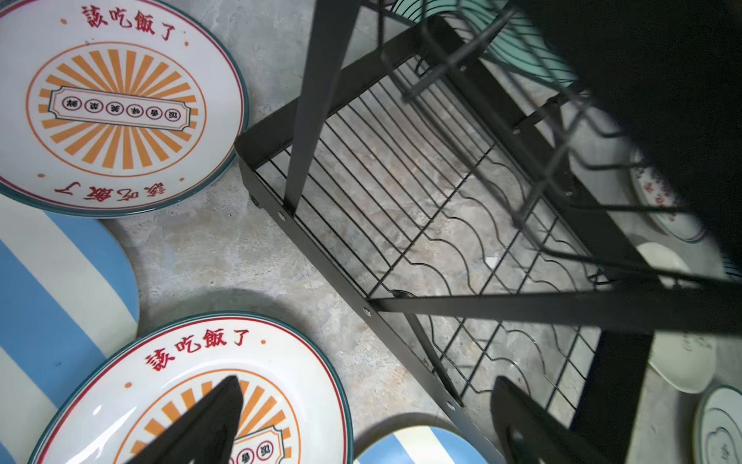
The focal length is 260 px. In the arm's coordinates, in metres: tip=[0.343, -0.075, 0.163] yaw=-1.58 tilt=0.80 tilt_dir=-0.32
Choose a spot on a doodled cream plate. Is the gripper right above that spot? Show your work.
Doodled cream plate: at (160, 374)
Going straight down, the gripper lands at: (315, 350)
Gap right in the picture: about -0.110 m
Gap up in the picture: about -0.013 m
Picture right, in the arm's axes = (cos(yaw), sin(yaw)) = (cos(-1.58), sin(-1.58)) = (-0.009, -1.000)
Picture up, in the arm's axes = (-sin(yaw), cos(yaw)) = (1.000, -0.009)
Move = gap right * picture right + gap up * picture up = -0.110 * (-0.009, -1.000) + (-0.013) * (1.000, -0.009) = (-0.012, 0.110) m
Target = tip + move = (0.343, -0.075) + (-0.012, 0.110) = (0.331, 0.035) m
Distance to move = sqrt((-0.012)^2 + 0.110^2) = 0.111 m
Lined up (within 0.02 m)? 0.111 >= 0.02, so no
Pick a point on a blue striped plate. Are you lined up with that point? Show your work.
Blue striped plate: at (68, 284)
Going straight down, the gripper lands at: (315, 350)
Gap right in the picture: about -0.181 m
Gap up in the picture: about 0.047 m
Picture right, in the arm's axes = (cos(yaw), sin(yaw)) = (cos(-1.58), sin(-1.58)) = (-0.009, -1.000)
Picture up, in the arm's axes = (-sin(yaw), cos(yaw)) = (1.000, -0.009)
Move = gap right * picture right + gap up * picture up = -0.181 * (-0.009, -1.000) + 0.047 * (1.000, -0.009) = (0.049, 0.181) m
Target = tip + move = (0.343, -0.075) + (0.049, 0.181) = (0.392, 0.106) m
Distance to move = sqrt(0.049^2 + 0.181^2) = 0.188 m
Lined up (within 0.02 m)? 0.188 >= 0.02, so no
